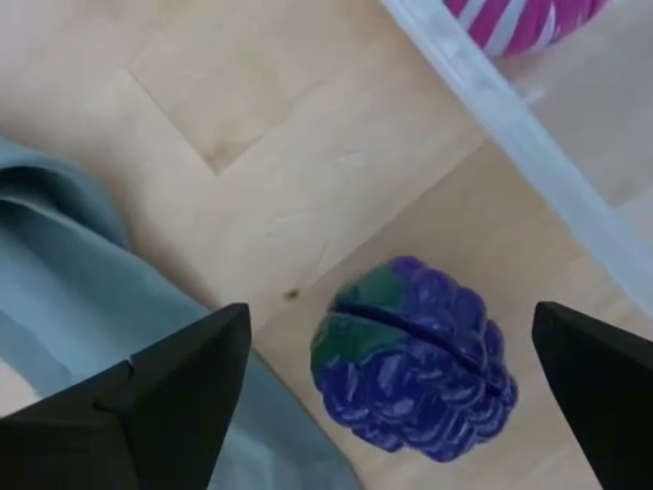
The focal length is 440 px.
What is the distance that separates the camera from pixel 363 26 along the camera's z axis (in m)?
0.137

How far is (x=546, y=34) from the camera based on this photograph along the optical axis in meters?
0.101

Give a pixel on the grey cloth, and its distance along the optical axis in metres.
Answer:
(40,259), 0.133 metres

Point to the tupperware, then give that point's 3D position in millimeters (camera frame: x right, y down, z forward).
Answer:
(625, 217), at (94, -9, 132)

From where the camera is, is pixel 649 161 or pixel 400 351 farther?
pixel 649 161

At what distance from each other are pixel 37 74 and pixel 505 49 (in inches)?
5.75

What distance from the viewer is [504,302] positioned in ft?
0.455

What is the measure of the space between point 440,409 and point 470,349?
0.015 meters

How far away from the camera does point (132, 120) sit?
14.8 cm

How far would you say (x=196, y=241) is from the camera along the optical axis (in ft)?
0.489

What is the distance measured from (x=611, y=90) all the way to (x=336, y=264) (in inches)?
3.97

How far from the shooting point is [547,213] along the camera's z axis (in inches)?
5.30

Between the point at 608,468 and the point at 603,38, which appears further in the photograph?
the point at 603,38

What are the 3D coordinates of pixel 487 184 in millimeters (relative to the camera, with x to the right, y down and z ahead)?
(51, -19, 136)

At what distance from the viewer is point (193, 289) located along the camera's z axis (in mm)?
150

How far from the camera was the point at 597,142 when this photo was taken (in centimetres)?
13.1

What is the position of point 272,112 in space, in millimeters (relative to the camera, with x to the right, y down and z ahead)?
(-17, -42, 142)

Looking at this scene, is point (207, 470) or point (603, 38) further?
point (603, 38)

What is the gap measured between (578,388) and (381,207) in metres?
0.077
